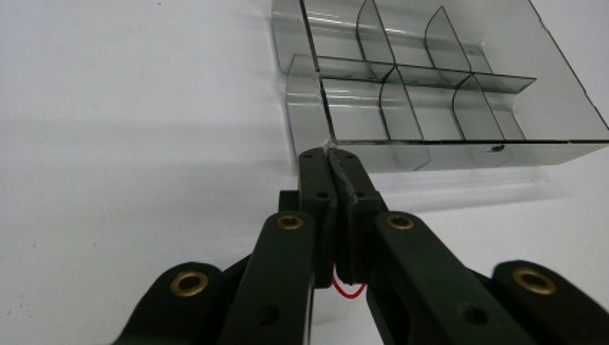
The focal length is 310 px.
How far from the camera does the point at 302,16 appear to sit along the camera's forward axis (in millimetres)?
143

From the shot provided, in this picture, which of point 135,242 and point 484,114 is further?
point 484,114

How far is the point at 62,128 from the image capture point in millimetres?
135

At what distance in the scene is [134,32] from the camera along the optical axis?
0.166m

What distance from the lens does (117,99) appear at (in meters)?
0.148

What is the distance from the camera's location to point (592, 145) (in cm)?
17.5

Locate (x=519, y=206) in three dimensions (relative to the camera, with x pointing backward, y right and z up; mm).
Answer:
(-199, 138, -22)

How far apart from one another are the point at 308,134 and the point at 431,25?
6.04 inches

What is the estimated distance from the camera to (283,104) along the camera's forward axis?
0.578 feet

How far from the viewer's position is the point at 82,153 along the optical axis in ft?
0.438

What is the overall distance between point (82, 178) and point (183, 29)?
9.9 centimetres

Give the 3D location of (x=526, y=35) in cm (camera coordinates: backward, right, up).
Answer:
(-22.1, 15.9, 9.8)

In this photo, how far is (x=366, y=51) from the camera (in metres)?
0.204

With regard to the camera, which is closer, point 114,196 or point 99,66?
point 114,196

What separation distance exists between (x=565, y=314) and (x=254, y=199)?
0.388ft

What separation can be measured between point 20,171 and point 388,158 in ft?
0.506

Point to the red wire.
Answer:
[351, 296]

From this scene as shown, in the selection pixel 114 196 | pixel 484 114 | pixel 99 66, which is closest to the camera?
pixel 114 196

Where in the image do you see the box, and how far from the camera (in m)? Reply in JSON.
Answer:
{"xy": [431, 108], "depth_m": 0.208}
